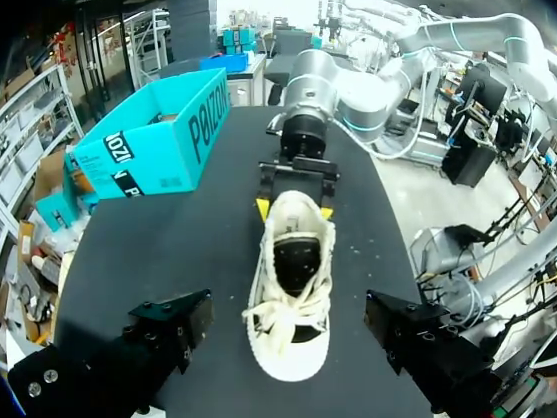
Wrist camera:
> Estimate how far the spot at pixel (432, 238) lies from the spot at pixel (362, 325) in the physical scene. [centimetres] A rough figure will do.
90 cm
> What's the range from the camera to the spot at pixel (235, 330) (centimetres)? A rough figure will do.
24 cm
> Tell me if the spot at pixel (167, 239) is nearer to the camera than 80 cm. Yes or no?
yes
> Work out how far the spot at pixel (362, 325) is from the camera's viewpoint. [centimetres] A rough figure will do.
24 cm
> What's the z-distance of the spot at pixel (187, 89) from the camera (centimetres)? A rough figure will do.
57 cm
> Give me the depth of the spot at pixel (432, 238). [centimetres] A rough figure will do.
86 cm
